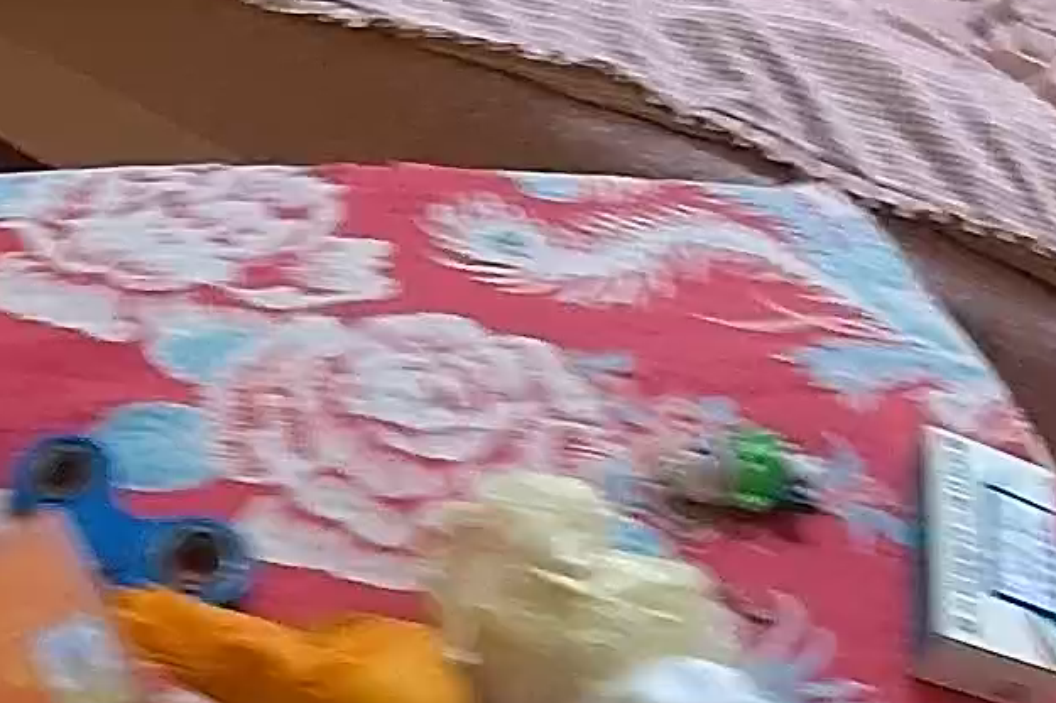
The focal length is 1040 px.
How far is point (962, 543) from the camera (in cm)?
27.2
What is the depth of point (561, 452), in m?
0.30
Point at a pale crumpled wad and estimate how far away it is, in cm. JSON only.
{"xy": [556, 575], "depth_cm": 20.2}
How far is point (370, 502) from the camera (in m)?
0.27
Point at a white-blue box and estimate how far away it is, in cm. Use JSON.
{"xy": [996, 575], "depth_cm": 26.4}
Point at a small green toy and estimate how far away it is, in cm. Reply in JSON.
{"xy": [742, 474], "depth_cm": 28.2}
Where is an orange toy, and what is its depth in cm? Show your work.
Position in the image: (337, 668)
Edges: (155, 665), (470, 701)
Span in pixels = sqrt((470 - 155)^2 + (701 - 665)^2) = 317 px
True span ≈ 5.8 cm
Distance from the camera = focal length * true span / span in pixels = 1040 * 5.8 / 317 = 19.0 cm
